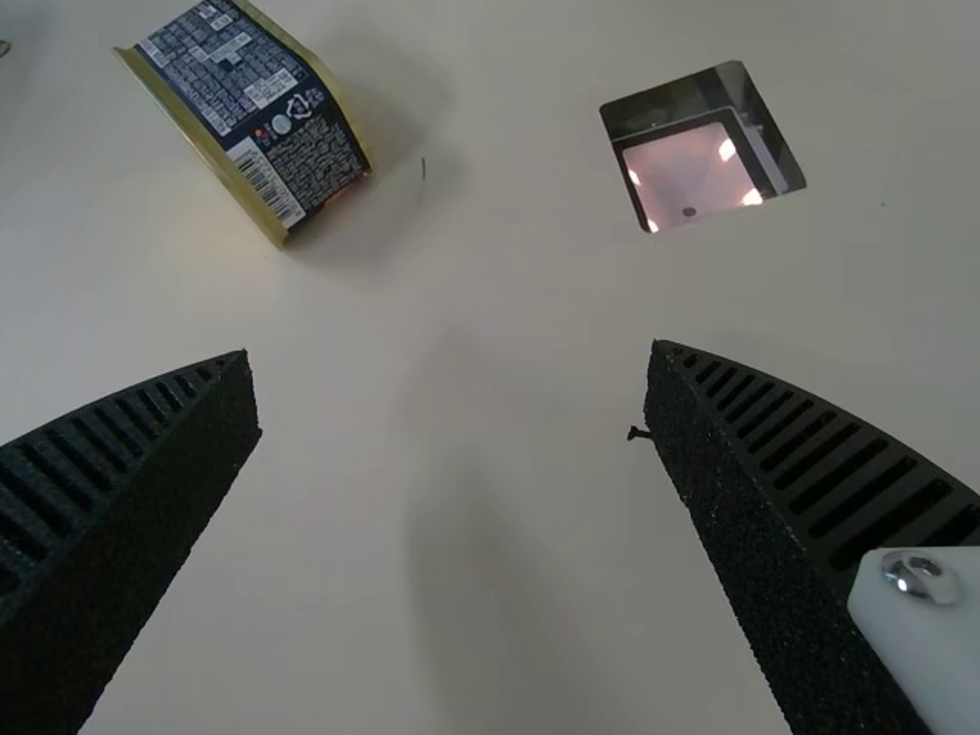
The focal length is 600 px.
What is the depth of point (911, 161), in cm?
17.9
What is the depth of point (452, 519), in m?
0.172
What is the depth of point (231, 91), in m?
0.197
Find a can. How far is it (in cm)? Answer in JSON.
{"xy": [253, 114], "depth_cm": 19.3}
